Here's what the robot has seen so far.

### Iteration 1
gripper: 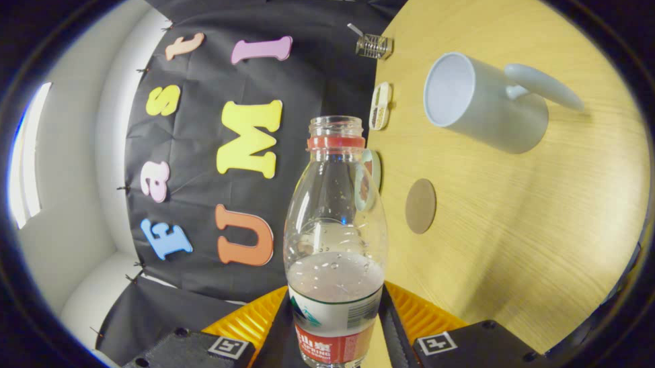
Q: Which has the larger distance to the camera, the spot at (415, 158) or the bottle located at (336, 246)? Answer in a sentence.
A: The spot at (415, 158) is the farther one.
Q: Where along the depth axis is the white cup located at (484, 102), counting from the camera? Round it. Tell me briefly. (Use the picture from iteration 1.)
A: Maybe 10 cm.

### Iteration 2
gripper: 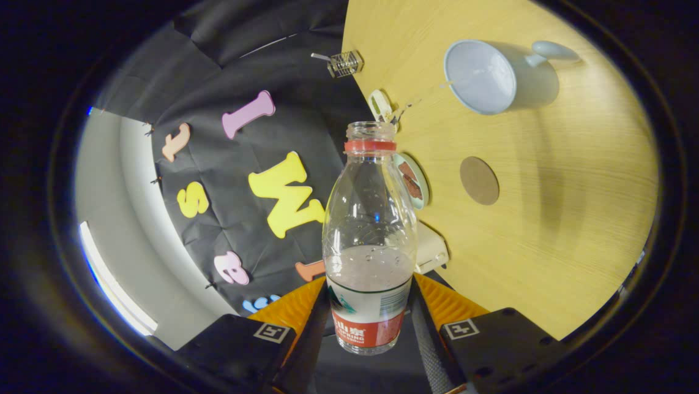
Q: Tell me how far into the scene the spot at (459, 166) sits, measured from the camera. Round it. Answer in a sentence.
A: That's 32 cm.
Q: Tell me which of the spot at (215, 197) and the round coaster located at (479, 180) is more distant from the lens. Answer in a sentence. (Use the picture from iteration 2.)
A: The spot at (215, 197) is deeper.

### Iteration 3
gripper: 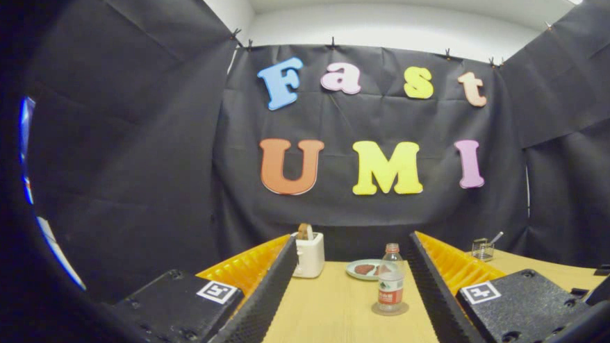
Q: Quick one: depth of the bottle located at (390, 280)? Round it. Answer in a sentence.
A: It's roughly 44 cm from the lens.
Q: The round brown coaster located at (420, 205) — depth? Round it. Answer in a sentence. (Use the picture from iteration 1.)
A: The camera is 33 cm from the round brown coaster located at (420, 205).
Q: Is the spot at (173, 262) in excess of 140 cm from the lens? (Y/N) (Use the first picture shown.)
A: N.
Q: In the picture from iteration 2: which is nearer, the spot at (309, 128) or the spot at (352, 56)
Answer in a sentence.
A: The spot at (352, 56) is closer.
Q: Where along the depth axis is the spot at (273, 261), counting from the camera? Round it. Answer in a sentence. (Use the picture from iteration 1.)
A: The camera is 87 cm from the spot at (273, 261).
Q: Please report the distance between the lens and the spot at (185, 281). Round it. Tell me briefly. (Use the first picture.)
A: Roughly 88 cm.
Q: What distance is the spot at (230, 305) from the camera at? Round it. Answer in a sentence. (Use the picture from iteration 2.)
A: The camera is 88 cm from the spot at (230, 305).
